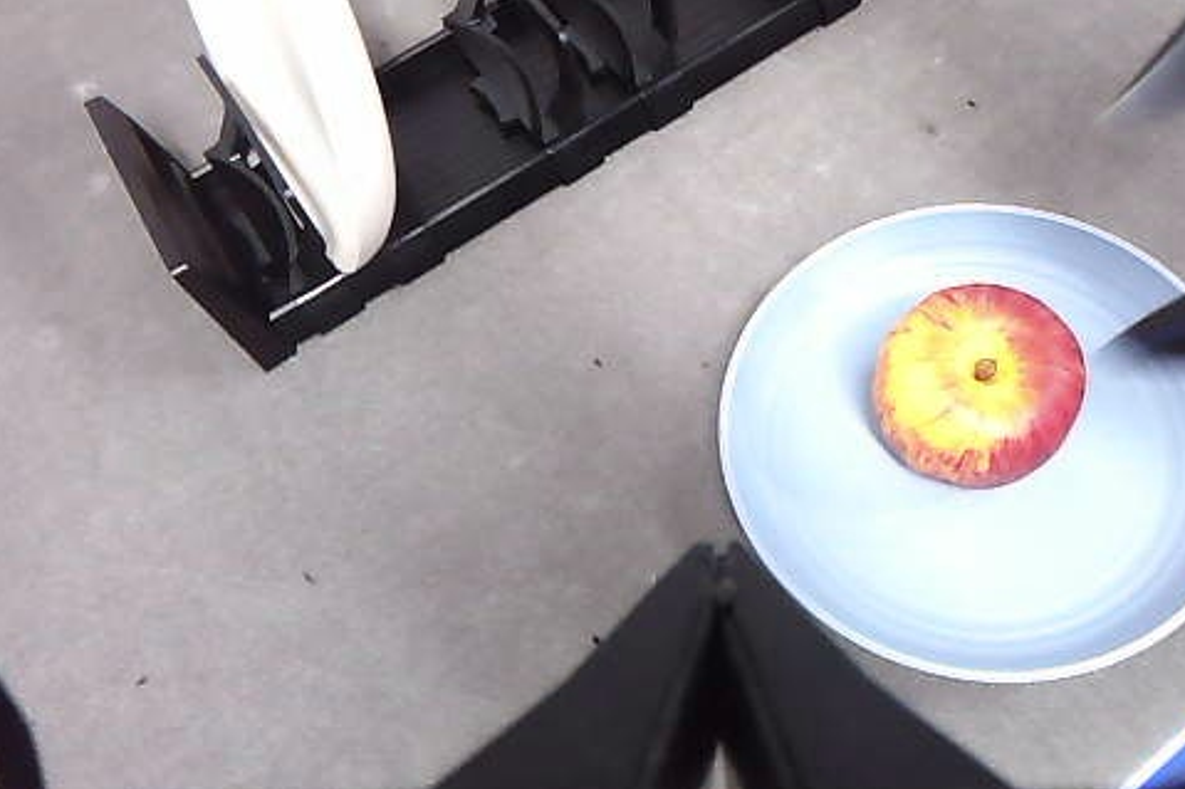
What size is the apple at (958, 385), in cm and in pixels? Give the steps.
Physical span ≈ 7.7 cm
Opposite edges: (874, 385), (1084, 385)
Span in the image = 1084 − 874 = 210 px
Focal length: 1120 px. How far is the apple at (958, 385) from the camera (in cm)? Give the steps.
Depth = focal length × physical span / span in the image = 1120 × 7.7 / 210 = 41.1 cm
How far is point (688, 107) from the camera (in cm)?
55.1
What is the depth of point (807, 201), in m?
0.515
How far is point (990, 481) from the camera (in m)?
0.419
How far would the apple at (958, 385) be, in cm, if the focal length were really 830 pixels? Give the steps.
Depth = focal length × physical span / span in the image = 830 × 7.7 / 210 = 30.4 cm
